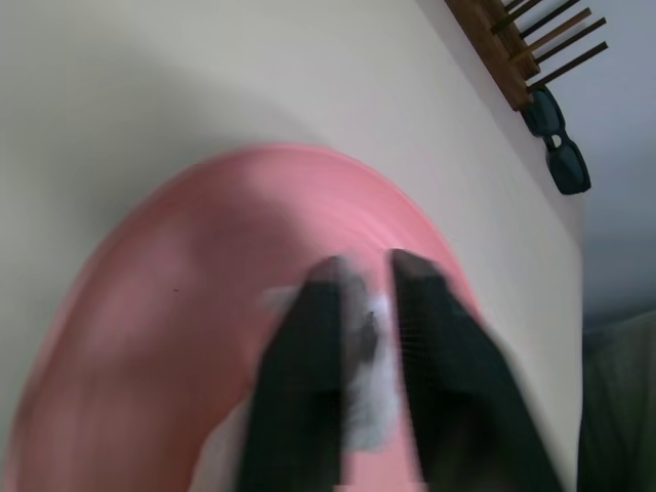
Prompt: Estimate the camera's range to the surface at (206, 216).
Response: The camera is 14.6 cm from the surface at (206, 216).

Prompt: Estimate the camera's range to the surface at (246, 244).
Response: The camera is 15.2 cm from the surface at (246, 244).

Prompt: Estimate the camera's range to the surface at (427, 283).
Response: The camera is 7.7 cm from the surface at (427, 283).

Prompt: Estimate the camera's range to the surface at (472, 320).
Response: The camera is 7.1 cm from the surface at (472, 320).

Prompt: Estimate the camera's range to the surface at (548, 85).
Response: The camera is 53.2 cm from the surface at (548, 85).

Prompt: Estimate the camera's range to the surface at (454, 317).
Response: The camera is 7.1 cm from the surface at (454, 317).

